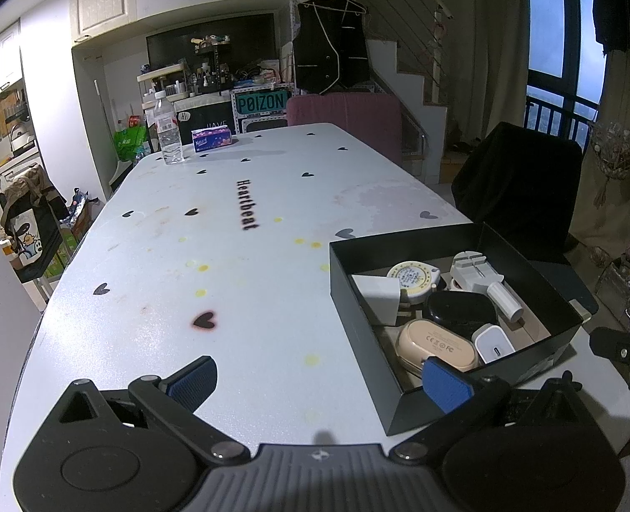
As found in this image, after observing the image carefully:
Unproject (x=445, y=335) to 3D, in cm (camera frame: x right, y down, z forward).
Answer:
(10.8, 6.4, 23.5)

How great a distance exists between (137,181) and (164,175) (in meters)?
0.08

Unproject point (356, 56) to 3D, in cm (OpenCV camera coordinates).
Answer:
(25.7, -128.7, 168.1)

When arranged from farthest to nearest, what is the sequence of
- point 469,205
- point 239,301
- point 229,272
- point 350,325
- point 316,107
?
point 316,107, point 469,205, point 229,272, point 239,301, point 350,325

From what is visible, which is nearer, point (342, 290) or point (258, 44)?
point (342, 290)

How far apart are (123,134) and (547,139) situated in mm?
2553

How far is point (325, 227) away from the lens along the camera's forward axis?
1.527 feet

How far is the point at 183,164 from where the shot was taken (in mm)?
803

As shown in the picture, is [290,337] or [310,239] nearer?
[290,337]

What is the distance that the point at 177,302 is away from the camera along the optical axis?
345 mm

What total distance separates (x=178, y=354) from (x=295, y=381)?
0.12 m

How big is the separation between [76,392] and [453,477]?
0.344ft

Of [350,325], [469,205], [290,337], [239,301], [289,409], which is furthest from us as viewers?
[469,205]

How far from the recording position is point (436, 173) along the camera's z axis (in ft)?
7.79

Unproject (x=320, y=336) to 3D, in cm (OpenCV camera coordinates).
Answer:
(0.5, 7.8, 29.6)

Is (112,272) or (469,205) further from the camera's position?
(469,205)

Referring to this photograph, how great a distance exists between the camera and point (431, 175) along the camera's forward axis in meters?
2.37

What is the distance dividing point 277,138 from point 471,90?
2.47 metres

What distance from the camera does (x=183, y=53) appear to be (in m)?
1.75

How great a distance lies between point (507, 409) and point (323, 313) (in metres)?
0.25

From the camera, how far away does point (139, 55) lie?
171.8 centimetres

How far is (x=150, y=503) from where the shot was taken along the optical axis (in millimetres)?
35

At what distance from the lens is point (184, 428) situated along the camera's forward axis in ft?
0.20
